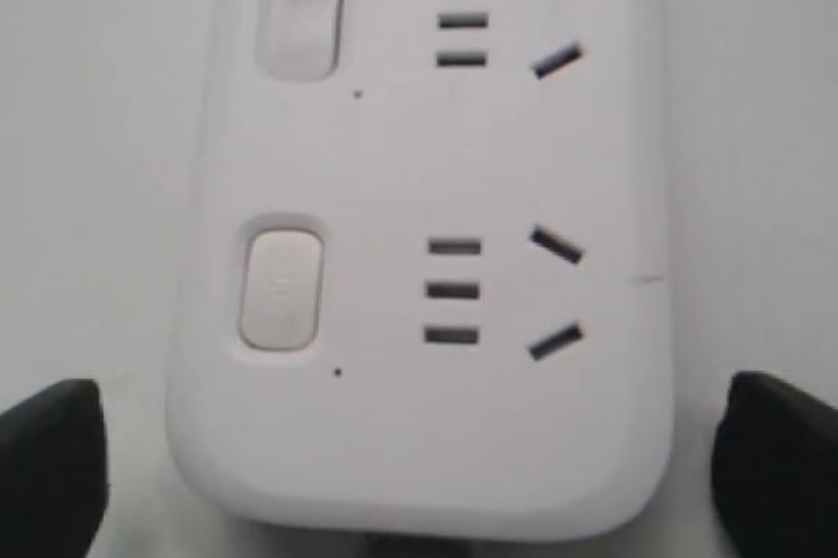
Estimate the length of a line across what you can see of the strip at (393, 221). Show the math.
Real size ≈ 7.0 cm
Endpoints: (194, 221), (667, 221)
Size in the image = 667 − 194 = 473 px
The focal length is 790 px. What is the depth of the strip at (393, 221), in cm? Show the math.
Distance from the camera = focal length × real size ÷ size in the image = 790 × 7.0 ÷ 473 = 11.7 cm
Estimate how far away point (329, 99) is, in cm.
12.5
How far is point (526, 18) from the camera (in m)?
0.126
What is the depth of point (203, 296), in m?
0.118
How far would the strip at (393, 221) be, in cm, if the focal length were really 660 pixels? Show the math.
Distance from the camera = focal length × real size ÷ size in the image = 660 × 7.0 ÷ 473 = 9.8 cm
